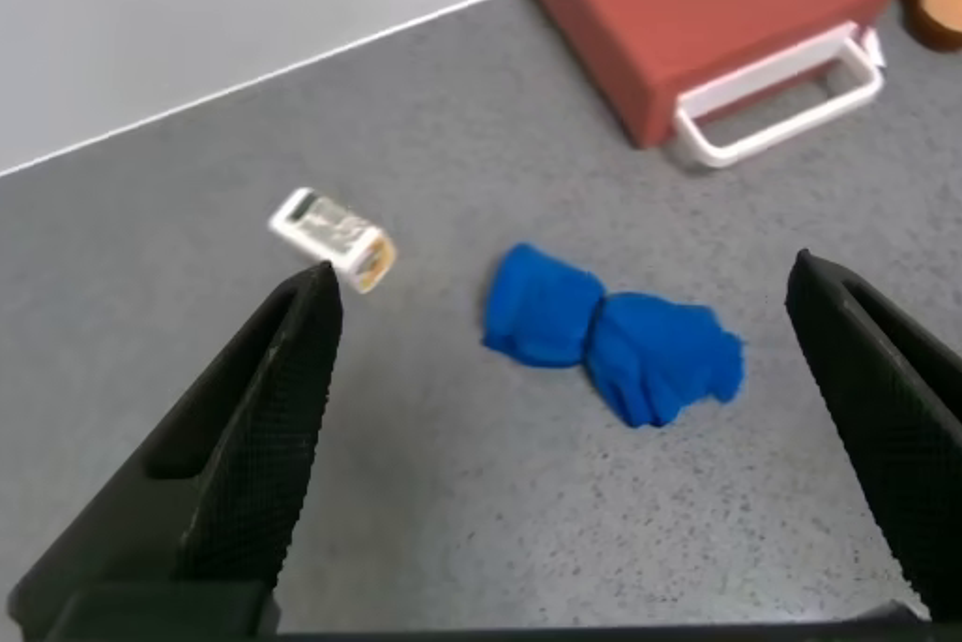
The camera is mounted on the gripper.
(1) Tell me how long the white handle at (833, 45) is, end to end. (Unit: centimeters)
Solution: 15.4 centimeters.
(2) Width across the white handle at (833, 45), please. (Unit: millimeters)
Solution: 60 millimeters.
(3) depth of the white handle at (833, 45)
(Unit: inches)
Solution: 17.6 inches.
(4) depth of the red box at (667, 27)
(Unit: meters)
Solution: 0.431 meters.
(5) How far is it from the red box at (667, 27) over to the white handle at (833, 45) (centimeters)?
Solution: 13.0 centimeters.
